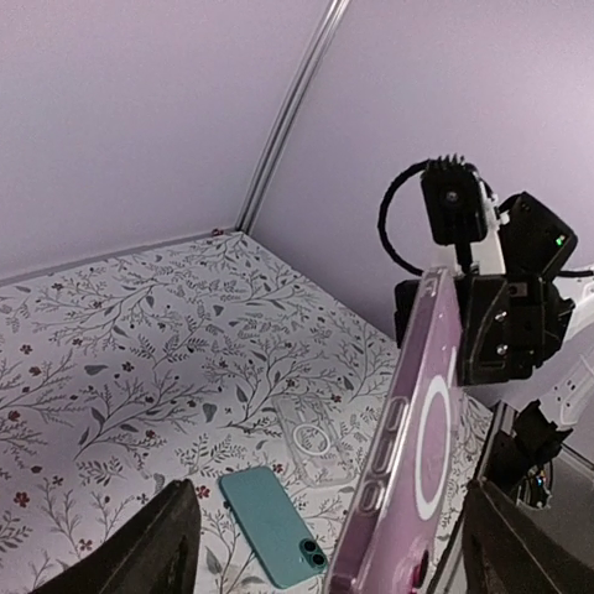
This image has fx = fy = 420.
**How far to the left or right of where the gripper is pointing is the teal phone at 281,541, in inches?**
About 2.0 inches to the left, I think.

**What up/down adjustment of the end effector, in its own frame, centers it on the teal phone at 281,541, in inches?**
Shift 12.9 inches down.

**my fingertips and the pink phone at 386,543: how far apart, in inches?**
Estimated at 0.9 inches.

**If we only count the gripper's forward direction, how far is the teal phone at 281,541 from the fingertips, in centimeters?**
18.1 centimeters.

